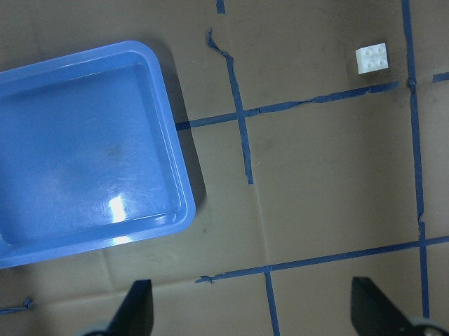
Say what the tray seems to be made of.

Smooth, shiny plastic

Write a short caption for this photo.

A blue tray and a small white block on a surface with dark blue lines.

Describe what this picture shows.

An empty blue tray and a small white block sit on a tan surface marked with dark blue lines, with dark gripper parts visible at the bottom edge.

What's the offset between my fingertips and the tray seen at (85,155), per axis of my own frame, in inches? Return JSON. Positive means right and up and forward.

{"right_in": -8.5, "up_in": 1.9, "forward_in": 12.4}

